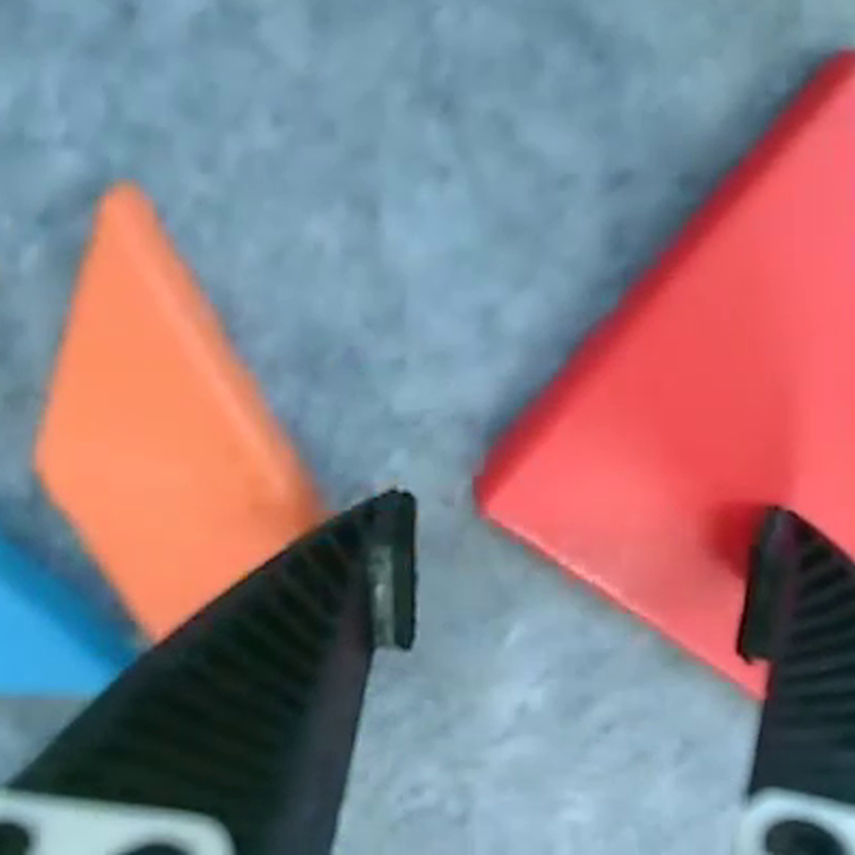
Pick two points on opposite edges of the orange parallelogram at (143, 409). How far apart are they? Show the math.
Physical size: about 2.8 cm
Opposite edges: (39, 471), (235, 355)
Size in pixels = sqrt((235 - 39)^2 + (471 - 355)^2) = 228 px
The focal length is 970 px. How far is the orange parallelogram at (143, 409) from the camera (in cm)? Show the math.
Depth = focal length * physical size / size in pixels = 970 * 2.8 / 228 = 11.9 cm
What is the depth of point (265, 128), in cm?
11.0
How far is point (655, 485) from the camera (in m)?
0.119
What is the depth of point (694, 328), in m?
0.112
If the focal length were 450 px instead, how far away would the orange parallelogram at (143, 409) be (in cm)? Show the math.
Depth = focal length * physical size / size in pixels = 450 * 2.8 / 228 = 5.5 cm
